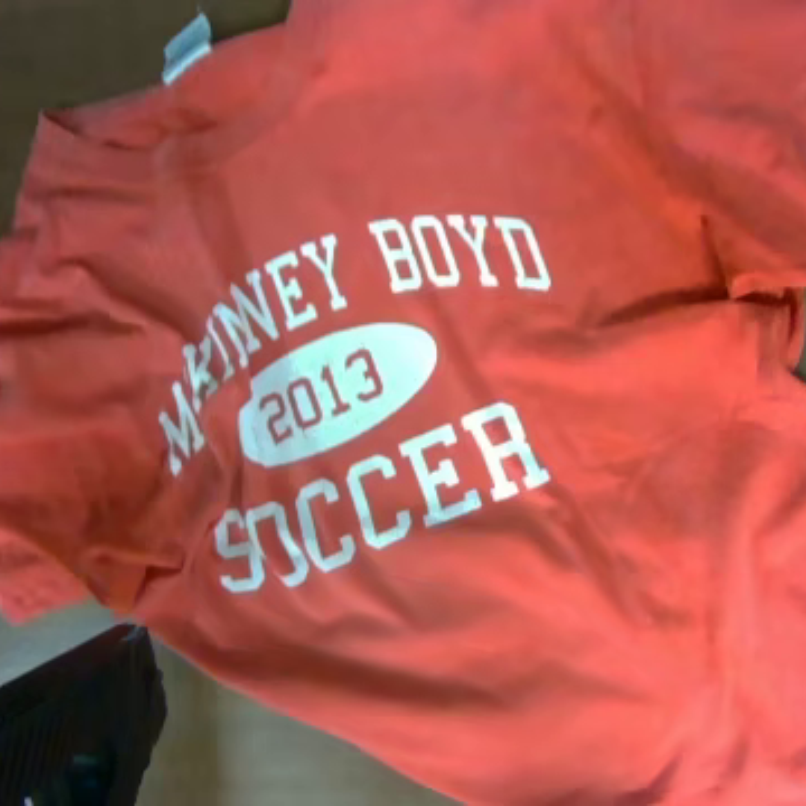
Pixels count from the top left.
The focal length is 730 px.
Say whether the orange T-shirt at (366, 410) is less than 20 cm from the pincer tips.
[A] Yes
[B] No
=> [B] No
